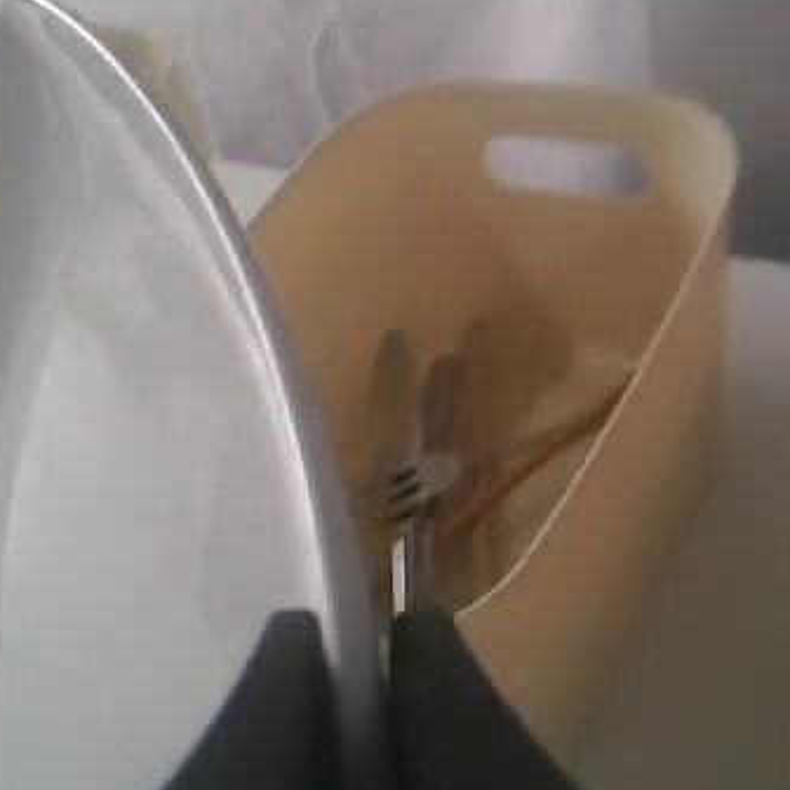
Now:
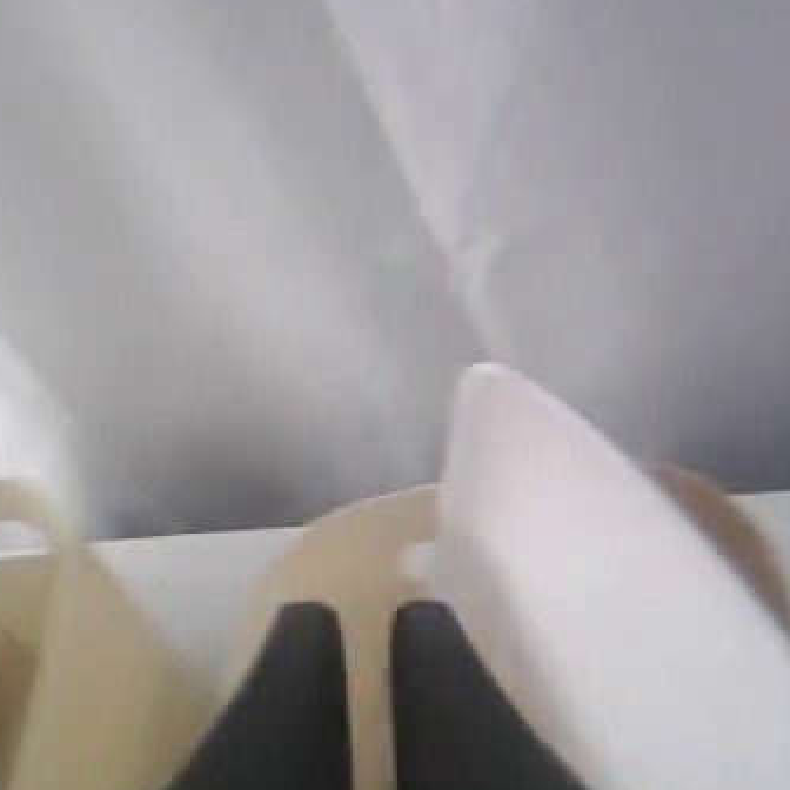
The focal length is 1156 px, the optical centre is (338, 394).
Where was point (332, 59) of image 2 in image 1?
out of view
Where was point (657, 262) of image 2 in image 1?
out of view
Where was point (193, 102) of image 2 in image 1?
out of view
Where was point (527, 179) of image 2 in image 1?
out of view
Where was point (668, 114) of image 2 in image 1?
out of view
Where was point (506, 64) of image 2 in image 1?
out of view
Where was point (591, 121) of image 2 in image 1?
out of view
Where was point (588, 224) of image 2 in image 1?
out of view
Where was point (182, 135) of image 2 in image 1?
out of view
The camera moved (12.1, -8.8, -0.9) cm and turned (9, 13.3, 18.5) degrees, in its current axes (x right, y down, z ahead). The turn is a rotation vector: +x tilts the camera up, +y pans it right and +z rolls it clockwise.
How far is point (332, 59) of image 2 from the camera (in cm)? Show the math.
In image 1: out of view, so can't triangulate
Estimated depth ~ 43.5 cm
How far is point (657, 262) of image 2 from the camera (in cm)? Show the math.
In image 1: out of view, so can't triangulate
Estimated depth ~ 49.4 cm
